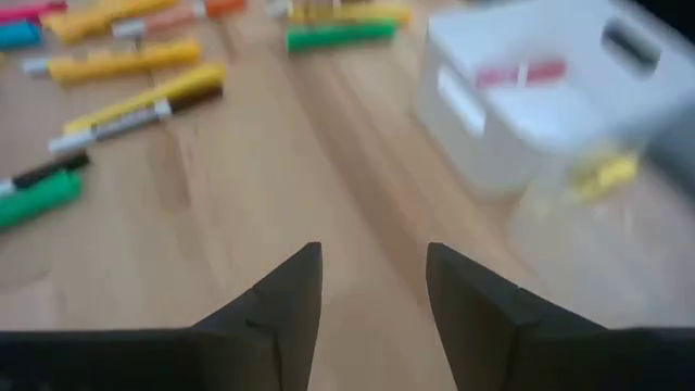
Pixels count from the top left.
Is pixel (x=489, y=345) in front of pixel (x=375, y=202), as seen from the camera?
yep

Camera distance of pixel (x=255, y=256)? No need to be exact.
I'd say 243 millimetres.

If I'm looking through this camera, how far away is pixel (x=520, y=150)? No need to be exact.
Around 226 millimetres.

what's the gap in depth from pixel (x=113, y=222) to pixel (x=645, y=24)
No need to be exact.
Pixel (x=645, y=24) is 54 millimetres farther back.

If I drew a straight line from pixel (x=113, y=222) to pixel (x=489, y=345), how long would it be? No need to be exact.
Straight line: 258 millimetres.

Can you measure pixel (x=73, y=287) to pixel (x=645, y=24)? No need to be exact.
The distance is about 480 millimetres.

